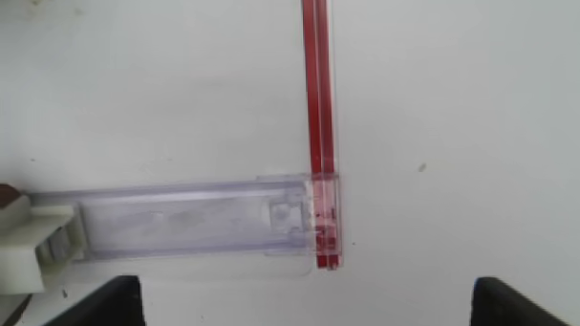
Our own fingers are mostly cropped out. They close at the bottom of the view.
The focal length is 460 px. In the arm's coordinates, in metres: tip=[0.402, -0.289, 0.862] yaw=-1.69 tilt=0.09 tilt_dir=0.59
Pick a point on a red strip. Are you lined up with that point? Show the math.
Red strip: pixel (326, 115)
Where the gripper would land: (318, 192)
Gap right in the picture: about 0.003 m
Gap up in the picture: about 0.035 m
Picture right, in the arm's axes = (cos(yaw), sin(yaw)) = (cos(-1.69), sin(-1.69)) = (-0.119, -0.993)
Picture up, in the arm's axes = (-sin(yaw), cos(yaw)) = (0.993, -0.119)
Move = gap right * picture right + gap up * picture up = 0.003 * (-0.119, -0.993) + 0.035 * (0.993, -0.119) = (0.034, -0.007) m
Goal = tip + move = (0.402, -0.289) + (0.034, -0.007) = (0.436, -0.296) m
Length of the move = sqrt(0.034^2 + (-0.007)^2) = 0.035 m
Lined up (within 0.02 m)? 0.035 >= 0.02, so no
